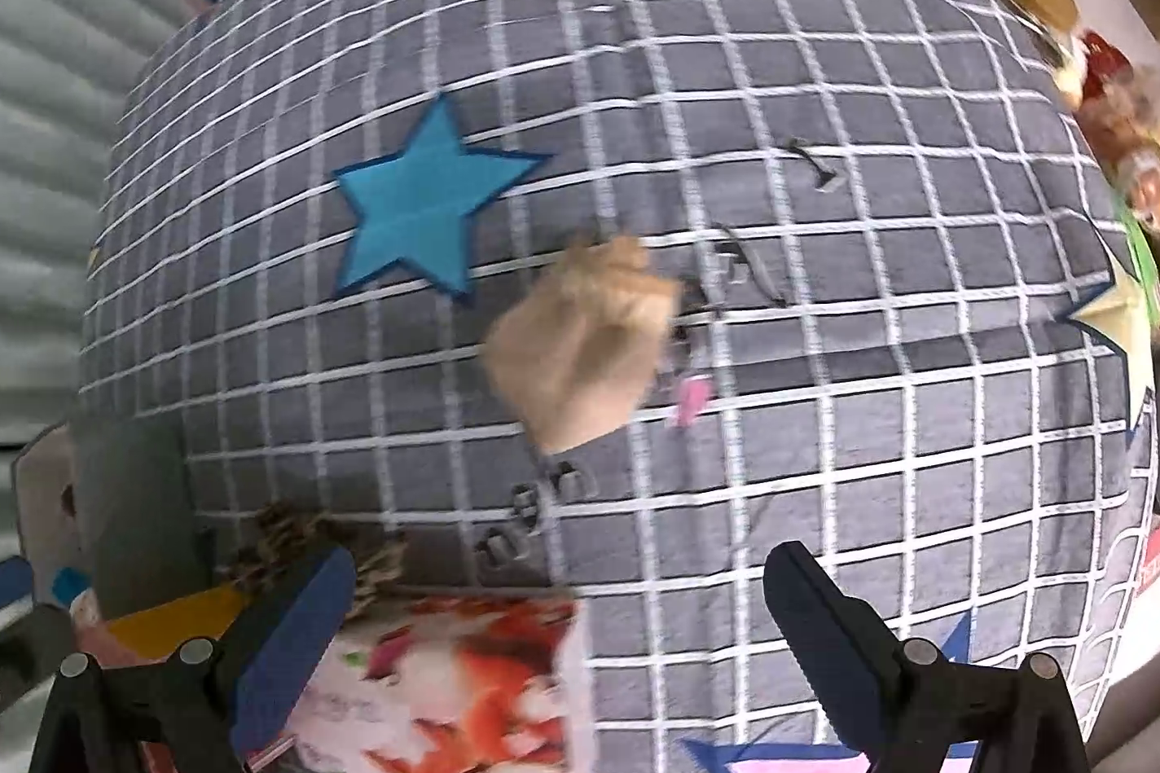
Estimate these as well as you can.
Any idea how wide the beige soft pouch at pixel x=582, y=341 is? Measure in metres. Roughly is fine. About 0.08 metres.
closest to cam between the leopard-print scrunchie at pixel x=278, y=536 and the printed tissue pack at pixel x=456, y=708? The printed tissue pack.
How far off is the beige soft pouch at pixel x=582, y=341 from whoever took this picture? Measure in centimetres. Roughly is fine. About 18 centimetres.
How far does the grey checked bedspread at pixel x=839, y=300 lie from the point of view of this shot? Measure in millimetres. About 195 millimetres.
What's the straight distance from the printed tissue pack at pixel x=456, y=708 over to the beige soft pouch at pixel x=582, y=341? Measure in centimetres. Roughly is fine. About 15 centimetres.
